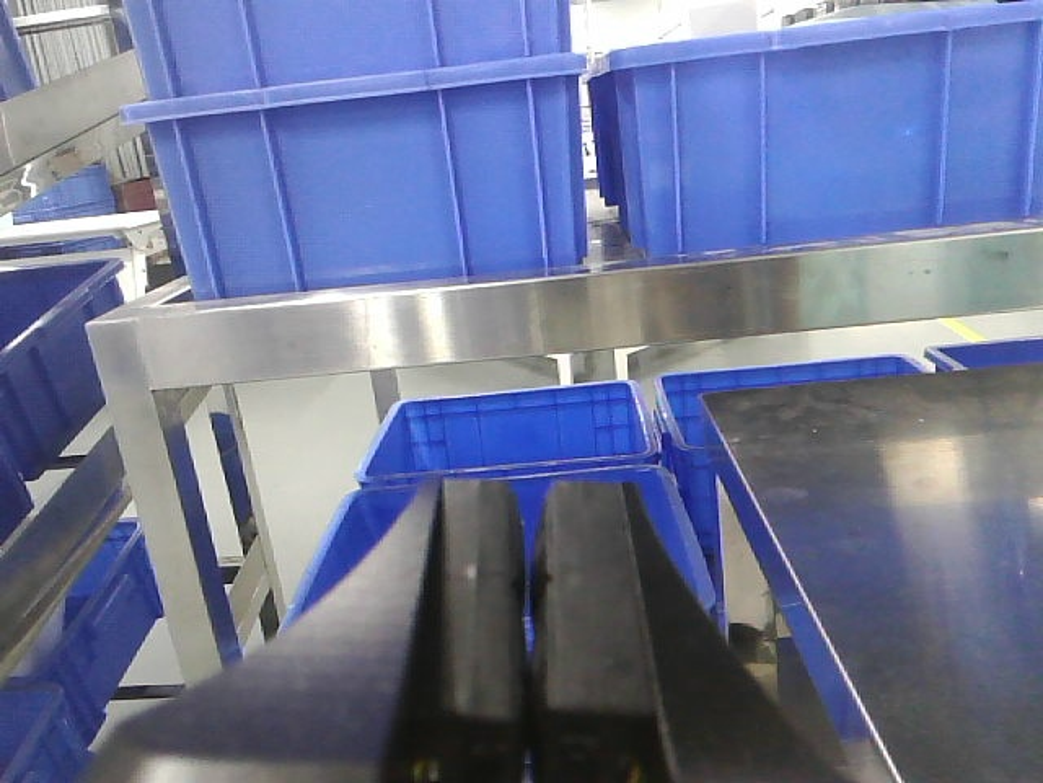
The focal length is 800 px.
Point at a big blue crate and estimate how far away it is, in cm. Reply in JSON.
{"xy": [49, 376], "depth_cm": 104.9}
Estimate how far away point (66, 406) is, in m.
1.081
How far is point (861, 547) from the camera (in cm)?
40.9
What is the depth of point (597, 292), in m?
0.596
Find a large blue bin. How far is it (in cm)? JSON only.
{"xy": [421, 175], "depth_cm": 62.5}
